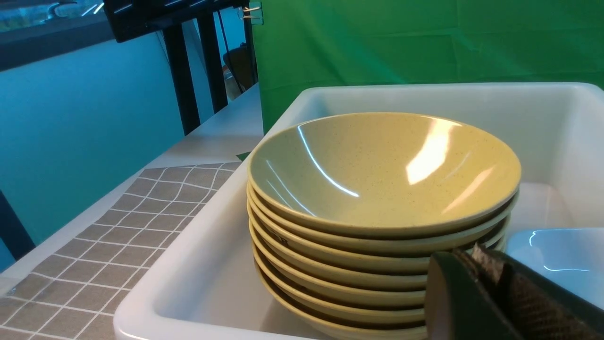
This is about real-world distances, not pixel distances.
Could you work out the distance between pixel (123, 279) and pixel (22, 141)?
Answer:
53.8 in
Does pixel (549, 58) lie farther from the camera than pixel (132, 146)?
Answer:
no
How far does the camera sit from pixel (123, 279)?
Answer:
21.2 in
